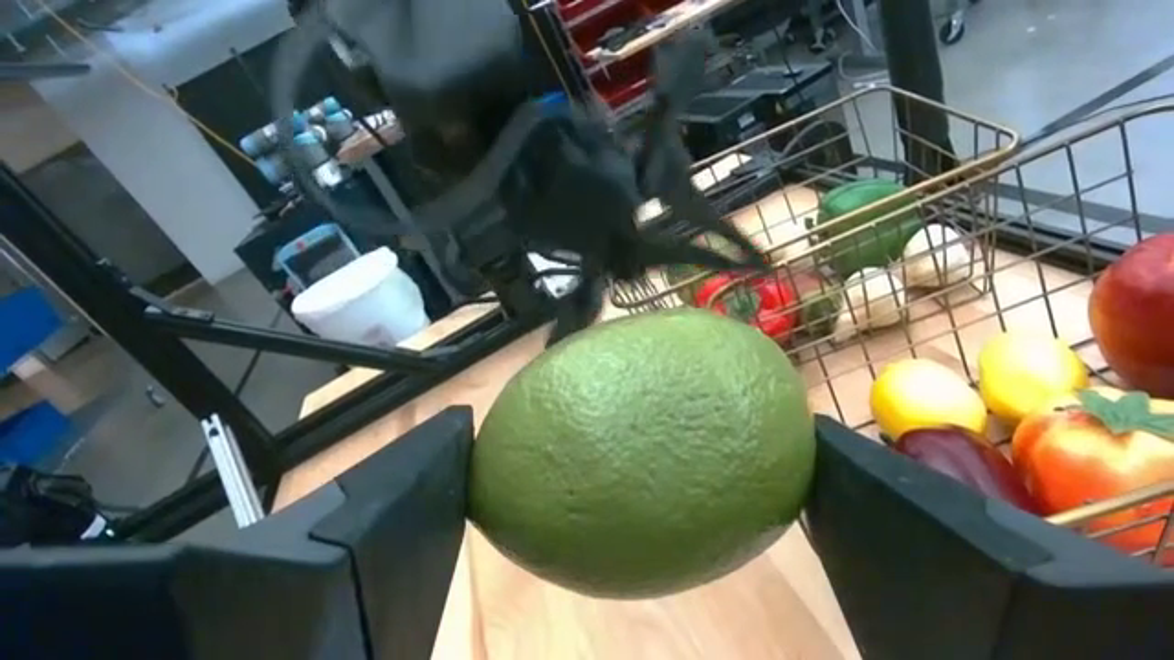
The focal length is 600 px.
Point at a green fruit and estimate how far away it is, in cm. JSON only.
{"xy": [646, 446], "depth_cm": 8.6}
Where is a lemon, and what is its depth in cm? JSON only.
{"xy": [923, 396], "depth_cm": 34.2}
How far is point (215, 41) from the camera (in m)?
4.182
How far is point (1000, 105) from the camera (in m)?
2.468
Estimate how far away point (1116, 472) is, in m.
0.252
